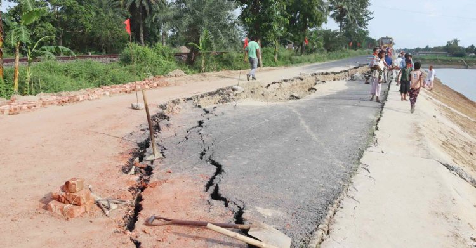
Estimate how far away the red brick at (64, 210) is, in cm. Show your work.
Endpoints: (45, 205), (86, 212)
Real size: about 39.6 cm
Apparent size = sqrt((86 - 45)^2 + (212 - 205)^2) = 42 px
Focal length: about 340 px
Distance = focal length * real size / apparent size = 340 * 39.6 / 42 = 320.6 cm
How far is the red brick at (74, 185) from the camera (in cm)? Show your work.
Endpoints: (62, 185), (84, 185)
Real size: about 21.1 cm
Apparent size = 84 - 62 = 22 px
Distance = focal length * real size / apparent size = 340 * 21.1 / 22 = 326.1 cm
